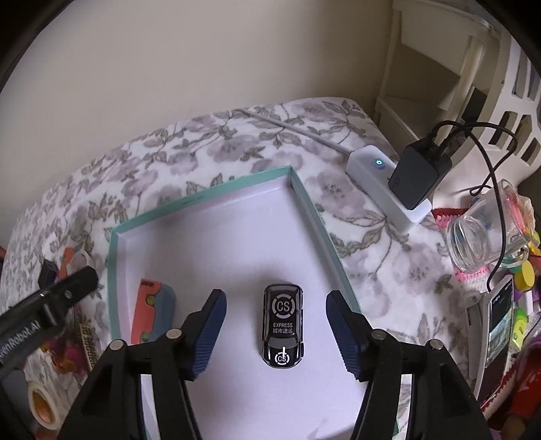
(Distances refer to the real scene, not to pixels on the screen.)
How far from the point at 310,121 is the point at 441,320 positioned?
342mm

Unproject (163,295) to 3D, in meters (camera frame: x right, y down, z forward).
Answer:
(-0.104, 0.054, 0.171)

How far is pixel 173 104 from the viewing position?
0.31m

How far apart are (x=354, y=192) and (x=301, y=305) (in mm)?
154

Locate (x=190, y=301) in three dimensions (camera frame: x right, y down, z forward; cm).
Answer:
(-8.2, 6.2, 18.6)

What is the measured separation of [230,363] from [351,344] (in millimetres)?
132

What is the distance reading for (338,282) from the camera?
0.18 meters

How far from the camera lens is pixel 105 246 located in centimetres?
22.3

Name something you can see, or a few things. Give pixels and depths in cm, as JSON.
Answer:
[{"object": "teal-rimmed box", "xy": [306, 200], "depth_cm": 20.5}, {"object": "black toy car", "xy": [283, 324], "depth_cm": 14.7}]

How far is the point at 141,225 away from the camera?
8.39 inches

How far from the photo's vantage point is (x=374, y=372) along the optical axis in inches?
2.11

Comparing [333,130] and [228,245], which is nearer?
[228,245]

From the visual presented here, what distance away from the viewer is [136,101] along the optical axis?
0.28 meters

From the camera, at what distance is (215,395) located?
0.475ft

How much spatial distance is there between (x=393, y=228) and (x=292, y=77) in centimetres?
33.4

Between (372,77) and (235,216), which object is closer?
(235,216)

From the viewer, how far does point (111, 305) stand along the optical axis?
0.16 m

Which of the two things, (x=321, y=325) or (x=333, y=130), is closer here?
(x=321, y=325)
